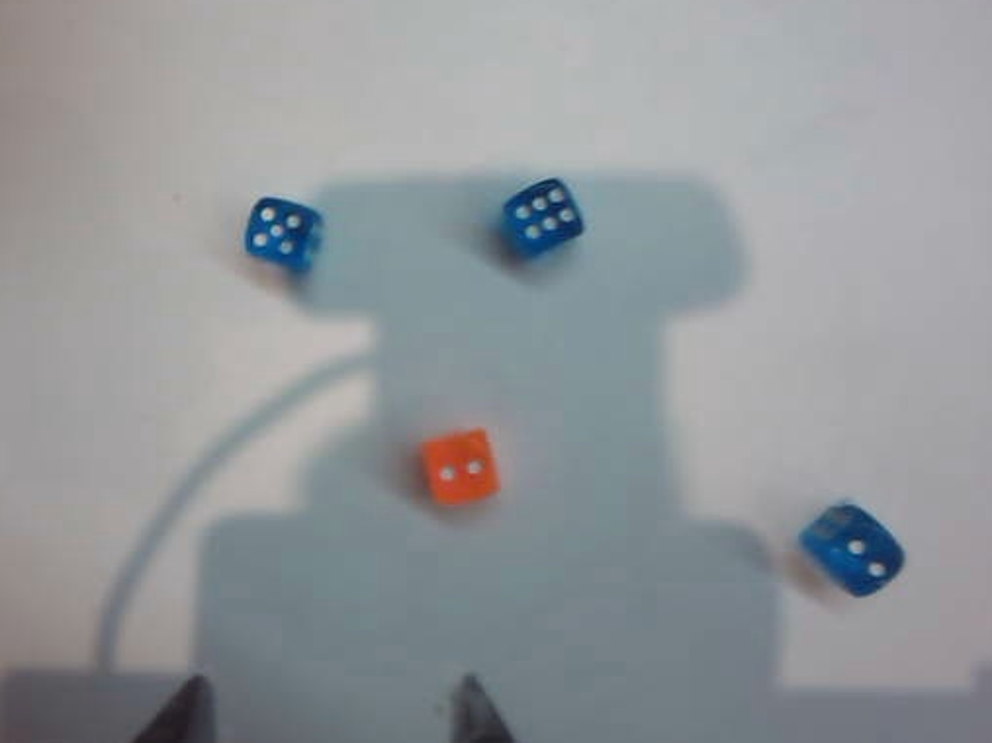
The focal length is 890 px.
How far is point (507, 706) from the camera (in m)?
0.167
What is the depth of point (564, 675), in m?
0.167
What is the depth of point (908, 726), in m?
0.163
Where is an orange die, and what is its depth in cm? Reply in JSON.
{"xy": [460, 468], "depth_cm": 15.9}
